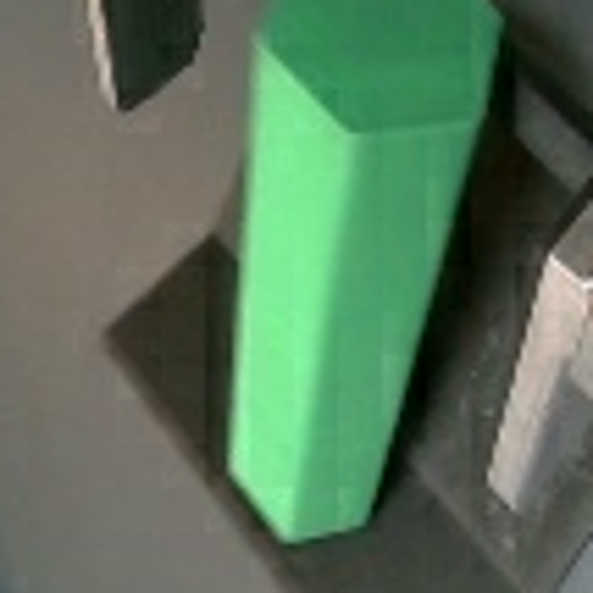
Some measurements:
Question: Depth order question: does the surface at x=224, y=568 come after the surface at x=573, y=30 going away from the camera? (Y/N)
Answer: Y

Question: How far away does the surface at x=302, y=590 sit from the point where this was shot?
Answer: 20.5 cm

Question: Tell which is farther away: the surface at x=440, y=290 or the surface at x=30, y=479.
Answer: the surface at x=30, y=479

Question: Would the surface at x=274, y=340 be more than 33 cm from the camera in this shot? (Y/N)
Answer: N

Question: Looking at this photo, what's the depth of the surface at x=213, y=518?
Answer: 26.4 cm

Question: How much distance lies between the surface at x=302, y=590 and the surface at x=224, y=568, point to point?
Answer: 6.3 cm

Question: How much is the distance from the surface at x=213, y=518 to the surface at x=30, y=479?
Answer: 8.4 cm

